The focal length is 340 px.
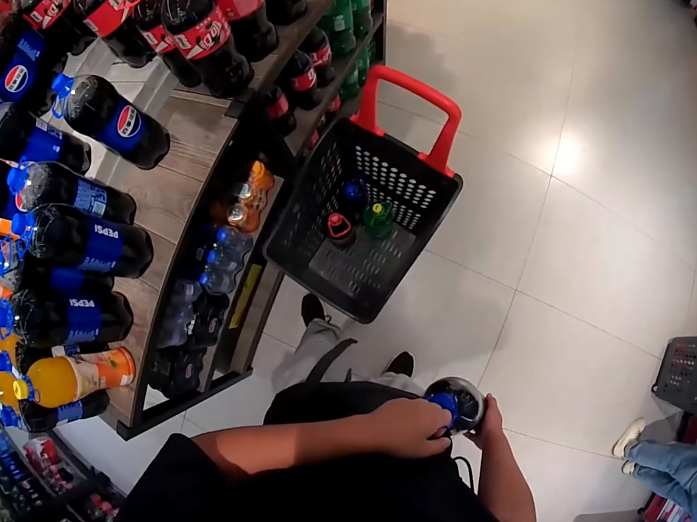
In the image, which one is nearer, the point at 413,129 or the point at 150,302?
the point at 150,302

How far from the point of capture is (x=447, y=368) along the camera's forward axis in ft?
4.356

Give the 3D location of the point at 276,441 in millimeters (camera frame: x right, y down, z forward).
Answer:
(-83, 195, 328)

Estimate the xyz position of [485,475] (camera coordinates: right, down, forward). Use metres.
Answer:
(0.226, 0.367, 0.461)

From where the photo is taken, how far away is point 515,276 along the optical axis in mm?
1343

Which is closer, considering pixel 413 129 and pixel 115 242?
pixel 115 242

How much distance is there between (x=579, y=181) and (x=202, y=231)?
5.366 feet

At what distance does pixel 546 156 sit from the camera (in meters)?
1.375

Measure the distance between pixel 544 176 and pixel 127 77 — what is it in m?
1.632

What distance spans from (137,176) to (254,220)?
37.3 centimetres

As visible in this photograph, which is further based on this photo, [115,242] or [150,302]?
[150,302]

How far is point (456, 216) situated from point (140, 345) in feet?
4.064

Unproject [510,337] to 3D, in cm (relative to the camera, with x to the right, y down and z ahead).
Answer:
(70.5, 33.5, 134.1)

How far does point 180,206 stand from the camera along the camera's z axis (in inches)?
24.44

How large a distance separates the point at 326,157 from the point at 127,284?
0.629m

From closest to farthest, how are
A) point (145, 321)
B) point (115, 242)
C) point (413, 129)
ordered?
point (115, 242) < point (145, 321) < point (413, 129)

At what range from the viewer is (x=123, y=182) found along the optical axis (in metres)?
0.636

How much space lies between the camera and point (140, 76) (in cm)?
57.4

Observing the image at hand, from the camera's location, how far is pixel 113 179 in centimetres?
62.1

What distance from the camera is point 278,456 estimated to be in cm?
31.2

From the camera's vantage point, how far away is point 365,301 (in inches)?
51.29

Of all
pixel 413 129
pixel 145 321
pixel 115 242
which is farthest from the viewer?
pixel 413 129

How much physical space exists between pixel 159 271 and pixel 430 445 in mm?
570
